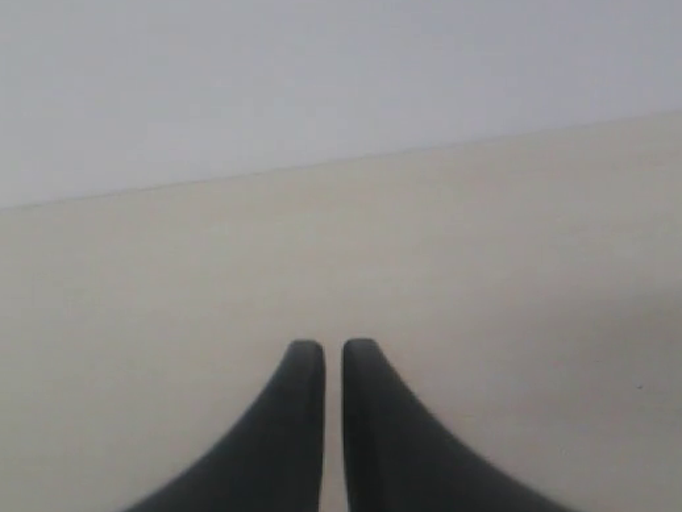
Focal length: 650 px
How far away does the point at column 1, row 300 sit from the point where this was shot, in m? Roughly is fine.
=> 0.56 meters
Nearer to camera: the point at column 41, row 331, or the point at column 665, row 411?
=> The point at column 665, row 411
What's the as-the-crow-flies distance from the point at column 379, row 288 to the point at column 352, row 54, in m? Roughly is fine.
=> 0.28 meters
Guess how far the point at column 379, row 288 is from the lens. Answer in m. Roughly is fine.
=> 0.48 meters
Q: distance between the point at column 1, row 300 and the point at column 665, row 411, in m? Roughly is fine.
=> 0.51 meters
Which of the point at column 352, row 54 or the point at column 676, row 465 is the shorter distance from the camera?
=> The point at column 676, row 465
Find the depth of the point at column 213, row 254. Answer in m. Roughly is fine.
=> 0.57 meters
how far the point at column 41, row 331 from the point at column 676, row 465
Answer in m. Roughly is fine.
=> 0.44 meters
